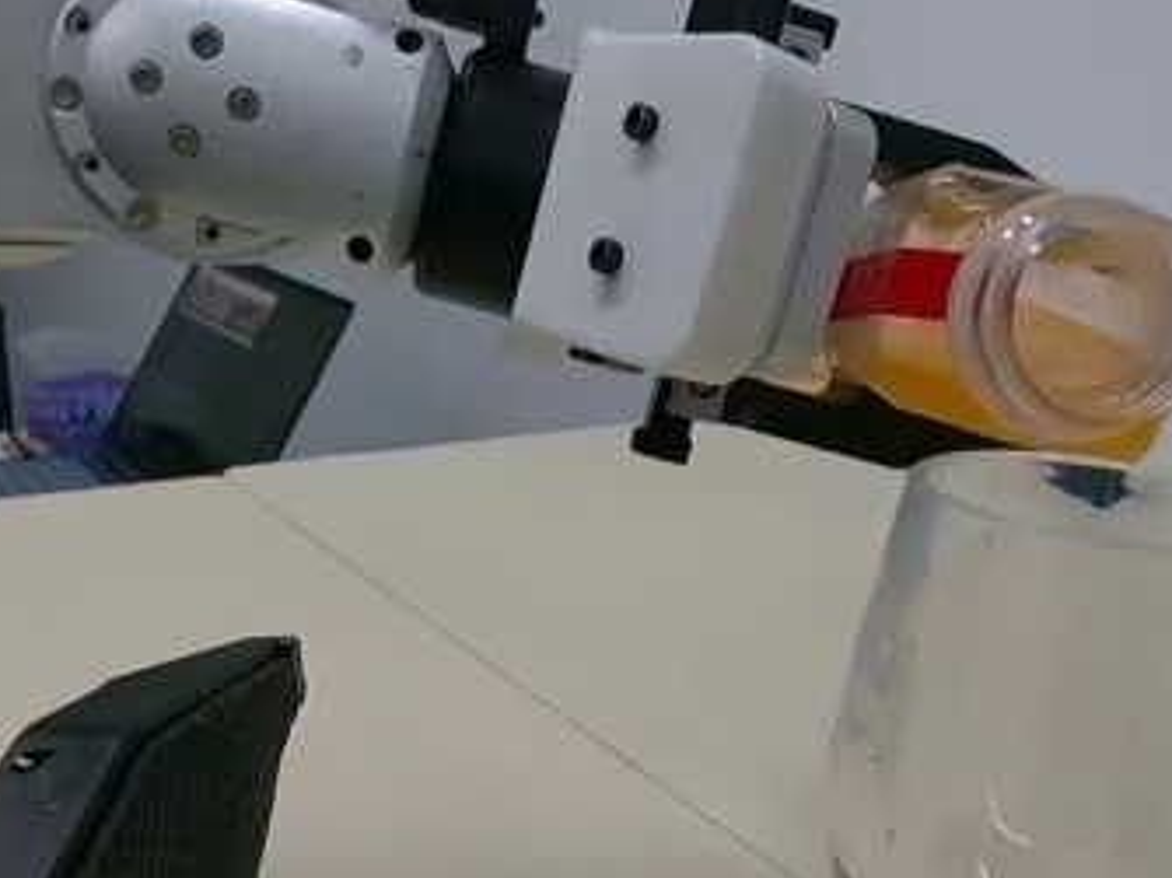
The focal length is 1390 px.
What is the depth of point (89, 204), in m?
0.233
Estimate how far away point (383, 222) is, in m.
0.236
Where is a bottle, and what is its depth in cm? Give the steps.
Pixel: (1012, 306)
Opposite edges: (986, 436), (1063, 189)
Size in pixels = √((1063 - 986)² + (436 - 189)²) = 259 px
Actual size ≈ 3.8 cm
Depth = focal length × actual size / size in pixels = 1390 × 3.8 / 259 = 20.4 cm
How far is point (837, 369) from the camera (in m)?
0.231
